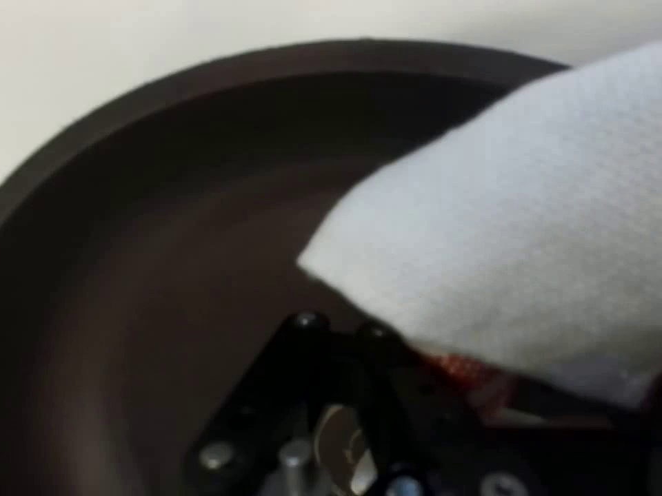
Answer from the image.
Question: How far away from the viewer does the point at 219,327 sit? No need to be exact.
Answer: ~20cm.

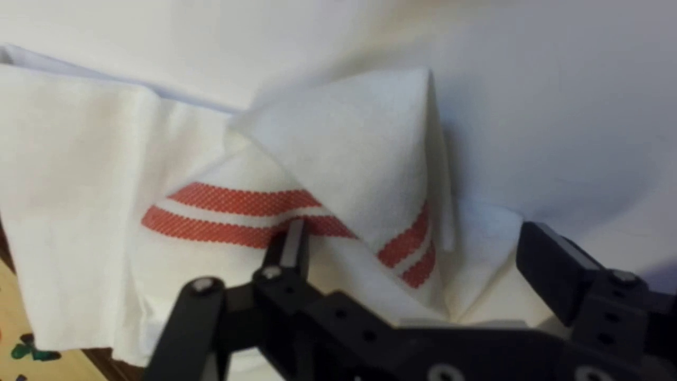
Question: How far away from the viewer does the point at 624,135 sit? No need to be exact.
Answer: ~15cm.

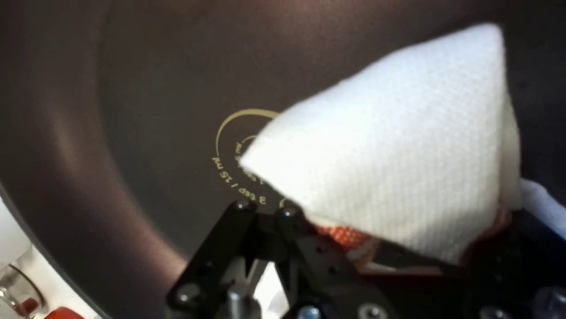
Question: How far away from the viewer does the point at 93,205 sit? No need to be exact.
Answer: ~26cm.

